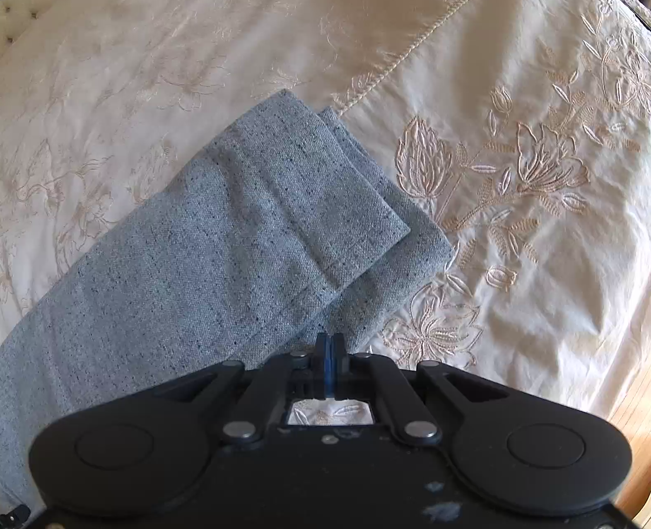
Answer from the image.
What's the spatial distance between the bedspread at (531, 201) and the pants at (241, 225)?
About 185mm
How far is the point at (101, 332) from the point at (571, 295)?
About 302mm
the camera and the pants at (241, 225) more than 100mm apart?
Yes
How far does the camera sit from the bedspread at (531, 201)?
About 168mm
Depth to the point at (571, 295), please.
About 155mm
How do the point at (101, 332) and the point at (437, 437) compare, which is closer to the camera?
The point at (437, 437)
